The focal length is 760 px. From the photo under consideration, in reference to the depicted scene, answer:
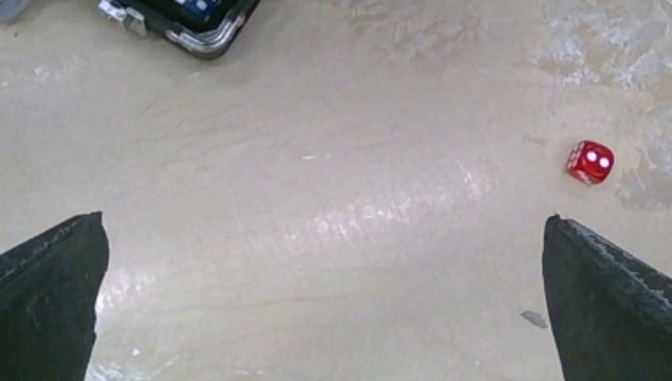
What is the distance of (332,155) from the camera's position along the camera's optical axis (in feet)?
1.251

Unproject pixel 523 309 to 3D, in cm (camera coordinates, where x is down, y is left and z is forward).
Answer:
(5.9, -9.4, 38.3)

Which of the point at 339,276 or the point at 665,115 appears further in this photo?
the point at 665,115

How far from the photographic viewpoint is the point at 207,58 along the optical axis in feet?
1.199

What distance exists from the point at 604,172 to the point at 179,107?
216mm

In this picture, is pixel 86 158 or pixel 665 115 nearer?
pixel 86 158

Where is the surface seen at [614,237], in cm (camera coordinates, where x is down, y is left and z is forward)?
(2.4, -14.6, 39.3)

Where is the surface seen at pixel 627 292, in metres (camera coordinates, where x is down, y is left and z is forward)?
(0.014, -0.040, 0.104)

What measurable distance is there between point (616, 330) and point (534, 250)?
286 millimetres

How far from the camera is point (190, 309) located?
14.35 inches

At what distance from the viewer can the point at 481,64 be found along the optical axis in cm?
39.6

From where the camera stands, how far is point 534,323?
0.383m

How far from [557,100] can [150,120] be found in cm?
21.2

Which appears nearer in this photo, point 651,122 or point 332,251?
point 332,251

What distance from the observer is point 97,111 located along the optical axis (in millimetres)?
370

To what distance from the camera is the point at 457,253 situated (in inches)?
15.07

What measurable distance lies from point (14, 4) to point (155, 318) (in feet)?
0.533

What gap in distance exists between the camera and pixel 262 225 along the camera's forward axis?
1.223 feet

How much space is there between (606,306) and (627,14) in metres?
0.344

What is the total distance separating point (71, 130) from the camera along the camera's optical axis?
0.368 m

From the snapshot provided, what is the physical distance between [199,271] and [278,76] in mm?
103
